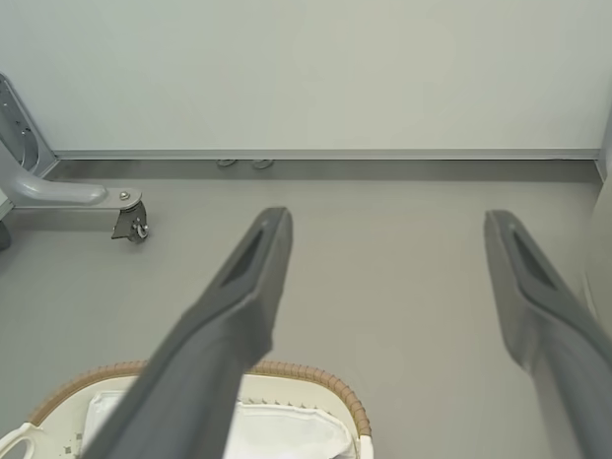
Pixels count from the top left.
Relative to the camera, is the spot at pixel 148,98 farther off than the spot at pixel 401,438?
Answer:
Yes.
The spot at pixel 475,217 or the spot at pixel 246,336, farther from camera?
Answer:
The spot at pixel 475,217.
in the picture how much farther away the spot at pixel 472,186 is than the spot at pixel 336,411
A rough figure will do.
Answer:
336 millimeters.
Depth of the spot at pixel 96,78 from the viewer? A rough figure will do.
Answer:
779 millimeters.
